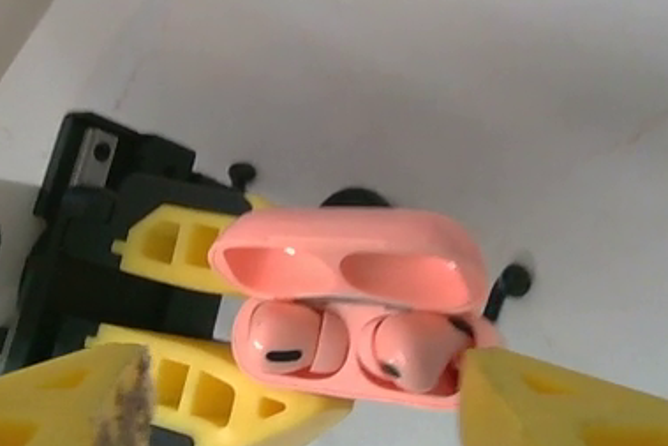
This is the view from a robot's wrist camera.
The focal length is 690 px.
With respect to the fingers, the pink charging case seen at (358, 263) is located on the right.
From the fingertips, the distance to the pink earbud seen at (295, 337) comes to 56 mm.
The depth of the pink charging case is 144 mm.
